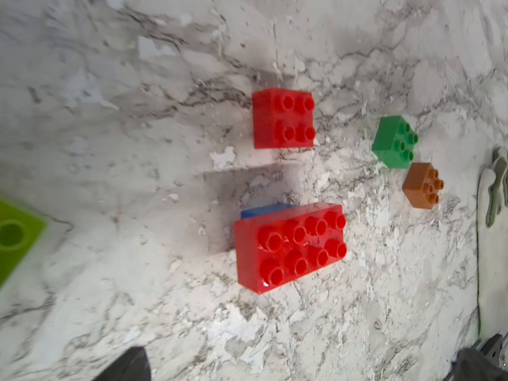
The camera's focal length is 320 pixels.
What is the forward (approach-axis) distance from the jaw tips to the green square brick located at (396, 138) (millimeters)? Around 188 millimeters to go.
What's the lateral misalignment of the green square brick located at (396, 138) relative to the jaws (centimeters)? From here, 8.2 centimeters to the right.
